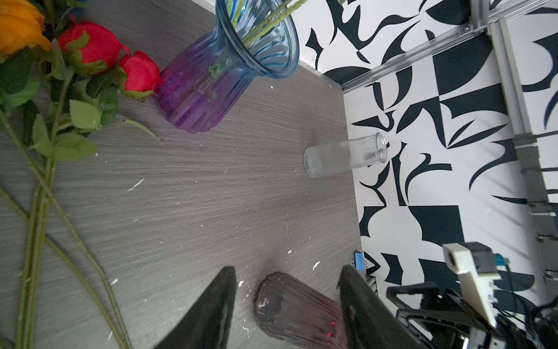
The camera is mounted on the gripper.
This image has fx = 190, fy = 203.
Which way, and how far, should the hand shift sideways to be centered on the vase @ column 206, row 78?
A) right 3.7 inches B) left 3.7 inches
B
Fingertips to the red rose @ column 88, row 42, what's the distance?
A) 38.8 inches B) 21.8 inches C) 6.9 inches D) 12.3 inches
D
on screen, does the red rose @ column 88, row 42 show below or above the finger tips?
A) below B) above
B
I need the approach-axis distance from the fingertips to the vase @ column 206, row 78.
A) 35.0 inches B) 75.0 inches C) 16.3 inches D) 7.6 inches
D
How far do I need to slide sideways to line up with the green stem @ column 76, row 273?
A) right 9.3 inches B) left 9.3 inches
B
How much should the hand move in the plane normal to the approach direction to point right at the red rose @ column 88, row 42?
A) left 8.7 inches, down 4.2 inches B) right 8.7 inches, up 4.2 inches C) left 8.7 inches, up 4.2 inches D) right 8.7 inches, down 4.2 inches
C
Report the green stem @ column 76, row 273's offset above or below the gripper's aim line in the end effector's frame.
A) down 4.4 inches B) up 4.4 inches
A
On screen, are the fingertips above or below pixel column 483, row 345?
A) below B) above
B
